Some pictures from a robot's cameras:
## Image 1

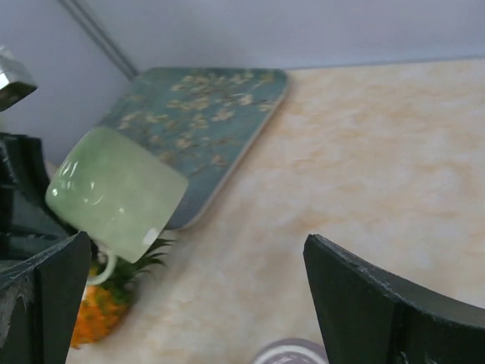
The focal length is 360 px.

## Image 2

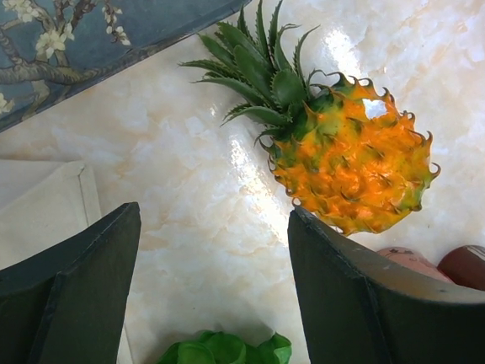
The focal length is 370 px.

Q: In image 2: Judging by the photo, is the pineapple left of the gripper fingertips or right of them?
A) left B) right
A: B
